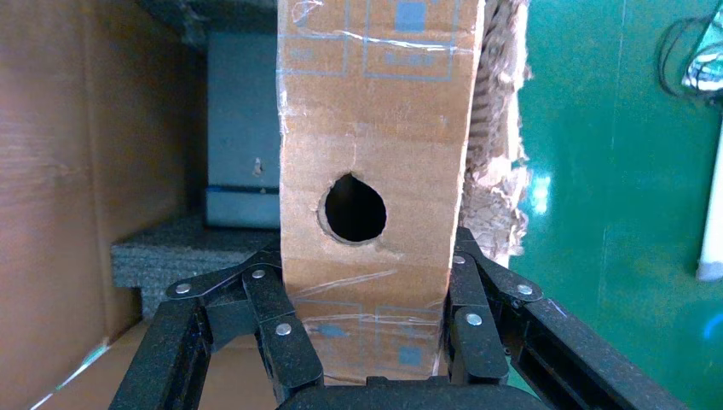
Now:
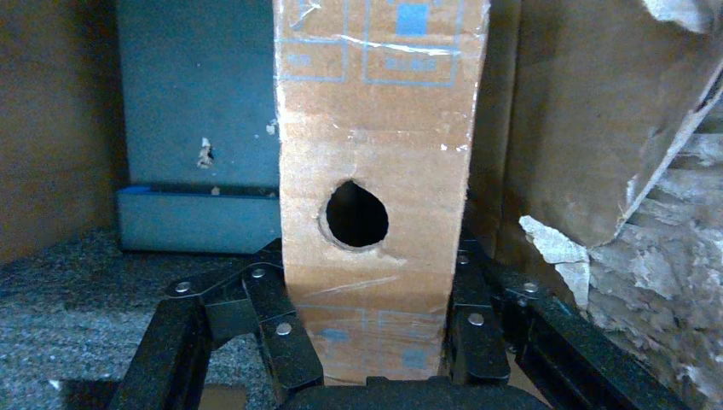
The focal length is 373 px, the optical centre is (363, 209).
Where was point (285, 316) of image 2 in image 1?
on the gripper
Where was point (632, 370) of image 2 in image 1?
on the gripper
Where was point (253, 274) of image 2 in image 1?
on the gripper
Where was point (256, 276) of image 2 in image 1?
on the gripper
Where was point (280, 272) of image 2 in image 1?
on the gripper
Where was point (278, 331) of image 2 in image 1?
on the gripper
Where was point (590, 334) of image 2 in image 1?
on the gripper
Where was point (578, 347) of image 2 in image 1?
on the gripper
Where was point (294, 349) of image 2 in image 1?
on the gripper
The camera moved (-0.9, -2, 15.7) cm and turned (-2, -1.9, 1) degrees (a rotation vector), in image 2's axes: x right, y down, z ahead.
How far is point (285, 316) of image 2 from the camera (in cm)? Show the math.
Match in image 1: it moves with the camera, so can't triangulate
Estimated depth ≈ 9.3 cm
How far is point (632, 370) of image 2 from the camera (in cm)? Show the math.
Match in image 1: it moves with the camera, so can't triangulate
Estimated depth ≈ 7.8 cm
